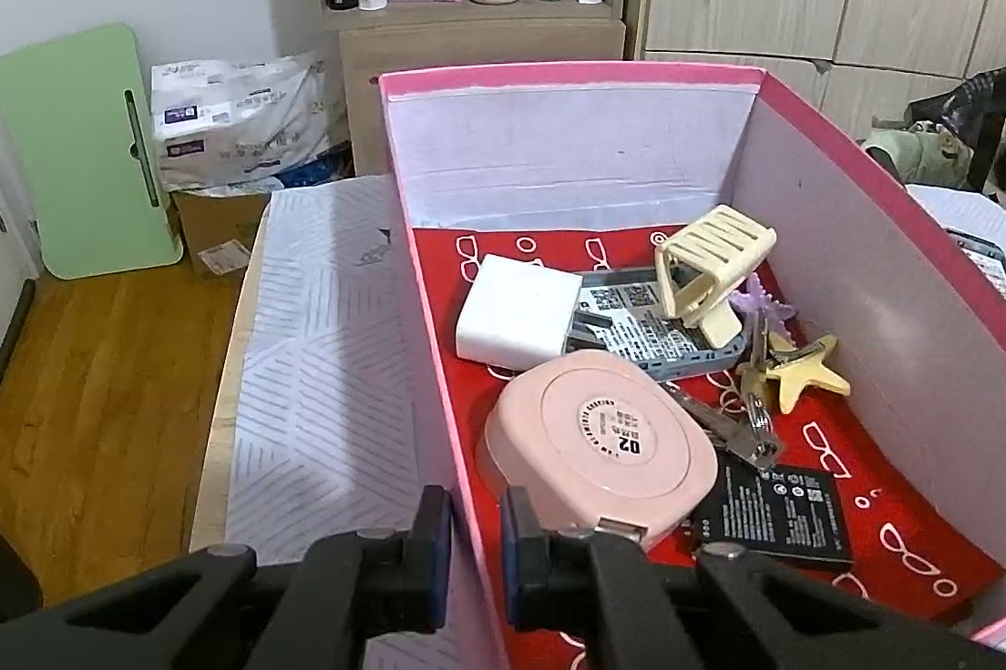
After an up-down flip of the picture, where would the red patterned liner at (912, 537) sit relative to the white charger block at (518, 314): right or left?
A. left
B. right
B.
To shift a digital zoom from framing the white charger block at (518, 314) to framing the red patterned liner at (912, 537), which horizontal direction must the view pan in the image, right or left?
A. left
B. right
B.
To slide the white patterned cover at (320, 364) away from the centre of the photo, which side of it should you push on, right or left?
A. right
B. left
A.
